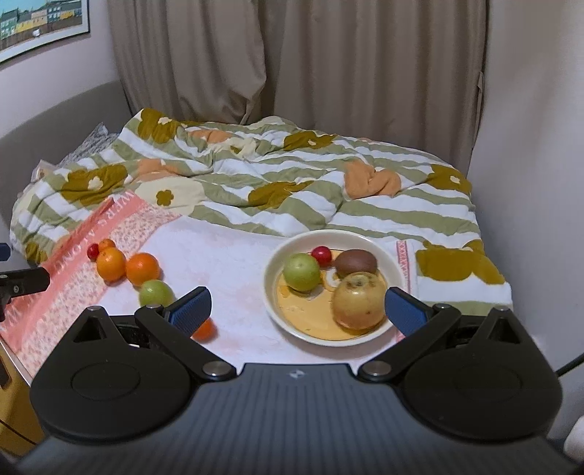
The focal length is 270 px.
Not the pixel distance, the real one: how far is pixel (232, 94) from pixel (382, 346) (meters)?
Roughly 1.422 m in a straight line.
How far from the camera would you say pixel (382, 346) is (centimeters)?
It's about 31.1 cm away.
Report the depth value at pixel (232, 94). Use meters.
It's 1.346 m away.
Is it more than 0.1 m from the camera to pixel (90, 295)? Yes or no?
yes
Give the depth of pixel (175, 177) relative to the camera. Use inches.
About 36.0 in from the camera.
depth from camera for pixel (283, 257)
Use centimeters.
The camera is 40.7 cm from pixel (283, 257).
